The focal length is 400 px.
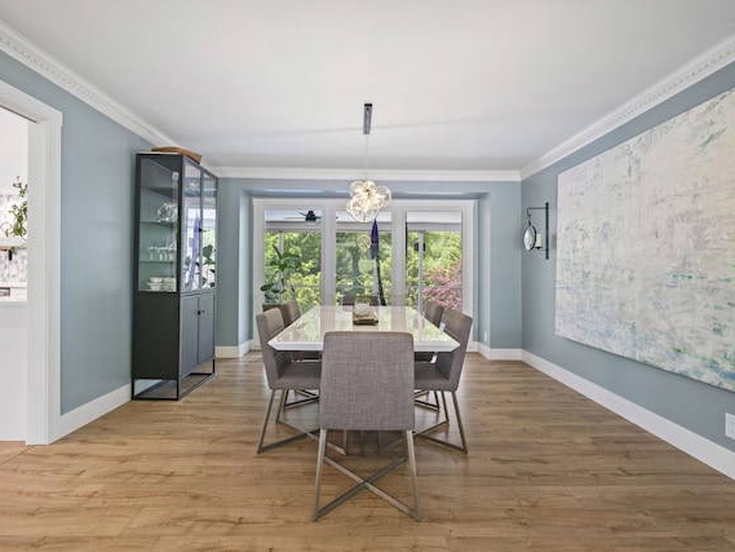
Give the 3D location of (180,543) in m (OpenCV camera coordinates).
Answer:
(-0.78, 1.11, 1.65)

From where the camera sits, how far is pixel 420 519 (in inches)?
70.7

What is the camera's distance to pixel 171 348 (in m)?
3.47

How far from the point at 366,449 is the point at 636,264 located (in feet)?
7.74

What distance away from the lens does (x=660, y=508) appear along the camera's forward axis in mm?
1930

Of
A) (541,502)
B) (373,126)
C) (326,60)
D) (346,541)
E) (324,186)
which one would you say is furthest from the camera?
(324,186)

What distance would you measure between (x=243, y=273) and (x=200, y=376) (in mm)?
1503

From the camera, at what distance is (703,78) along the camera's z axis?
245 cm

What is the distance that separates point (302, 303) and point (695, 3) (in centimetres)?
475

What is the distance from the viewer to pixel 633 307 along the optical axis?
2.98m

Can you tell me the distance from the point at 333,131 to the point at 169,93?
4.43 feet

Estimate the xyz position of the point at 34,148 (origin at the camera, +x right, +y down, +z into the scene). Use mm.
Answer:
(-2105, -808, 2513)

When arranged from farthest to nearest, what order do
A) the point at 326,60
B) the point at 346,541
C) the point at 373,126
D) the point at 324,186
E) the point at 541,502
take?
1. the point at 324,186
2. the point at 373,126
3. the point at 326,60
4. the point at 541,502
5. the point at 346,541

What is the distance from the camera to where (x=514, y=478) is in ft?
7.18

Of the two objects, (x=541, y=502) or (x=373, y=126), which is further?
(x=373, y=126)

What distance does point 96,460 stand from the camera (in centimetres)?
235

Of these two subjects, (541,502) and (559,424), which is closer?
(541,502)

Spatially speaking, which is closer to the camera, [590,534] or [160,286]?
[590,534]

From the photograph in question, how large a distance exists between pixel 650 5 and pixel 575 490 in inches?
96.3

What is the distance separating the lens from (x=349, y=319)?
299cm

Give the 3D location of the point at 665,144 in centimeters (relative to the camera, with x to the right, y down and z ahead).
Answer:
(201, -89, 270)

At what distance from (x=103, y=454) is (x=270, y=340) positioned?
1337 mm

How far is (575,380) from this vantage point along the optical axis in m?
3.83
